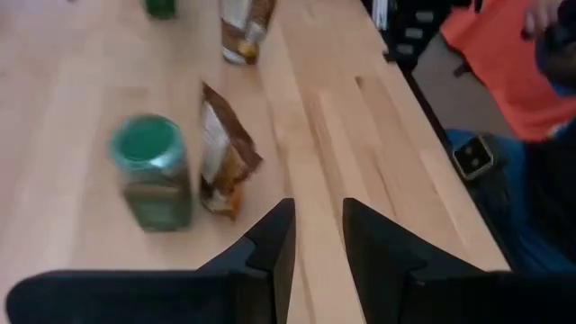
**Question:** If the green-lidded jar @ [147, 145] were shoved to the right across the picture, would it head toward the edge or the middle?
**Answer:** the middle

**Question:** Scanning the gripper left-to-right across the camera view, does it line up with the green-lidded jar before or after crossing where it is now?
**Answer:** before

